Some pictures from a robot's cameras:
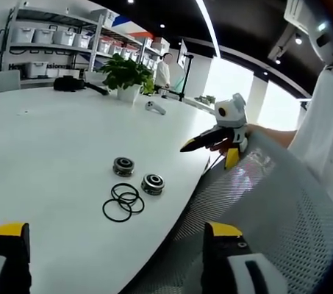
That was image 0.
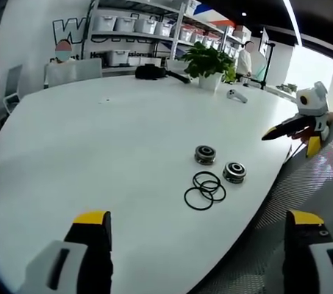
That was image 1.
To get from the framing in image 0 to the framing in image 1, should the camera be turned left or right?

Left.

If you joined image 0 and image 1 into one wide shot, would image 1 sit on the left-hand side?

Yes.

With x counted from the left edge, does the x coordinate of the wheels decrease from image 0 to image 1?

No.

